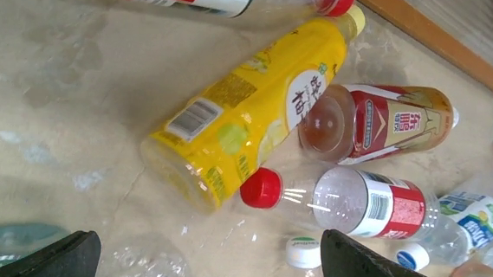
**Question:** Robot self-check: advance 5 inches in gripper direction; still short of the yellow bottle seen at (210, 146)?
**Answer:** No.

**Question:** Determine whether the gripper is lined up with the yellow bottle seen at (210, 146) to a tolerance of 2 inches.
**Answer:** Yes.

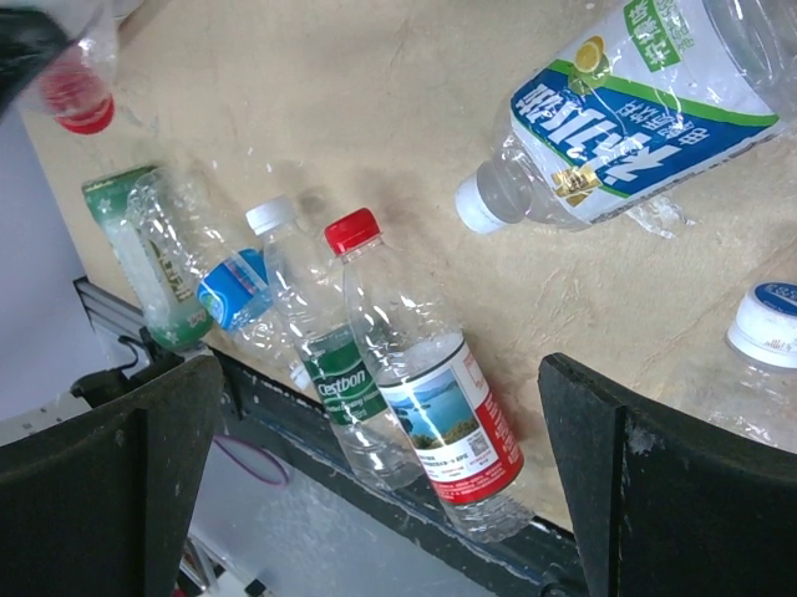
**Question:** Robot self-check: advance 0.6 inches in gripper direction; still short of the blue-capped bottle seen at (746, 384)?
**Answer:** Yes.

